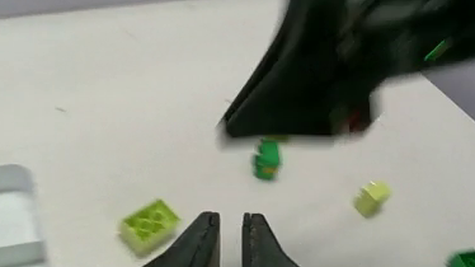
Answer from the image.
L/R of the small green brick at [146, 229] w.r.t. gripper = left
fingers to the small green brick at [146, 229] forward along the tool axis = 16.4cm
